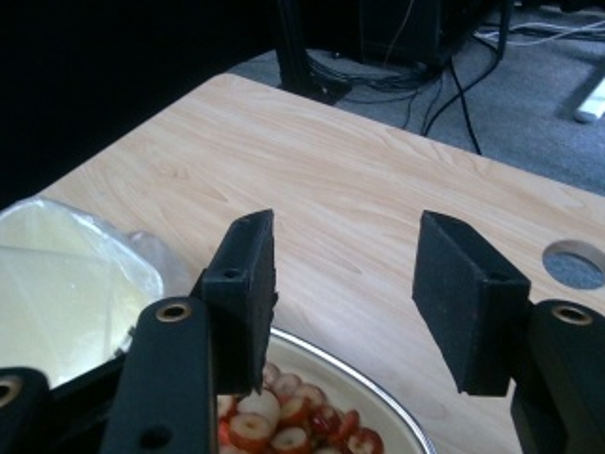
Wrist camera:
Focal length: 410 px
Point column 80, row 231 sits 24.0 cm from the camera.
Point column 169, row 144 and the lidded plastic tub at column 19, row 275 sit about 35.9 cm from each other.
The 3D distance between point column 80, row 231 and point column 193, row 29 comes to 128.3 cm.
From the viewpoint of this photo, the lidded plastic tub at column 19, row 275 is 21.4 cm away.
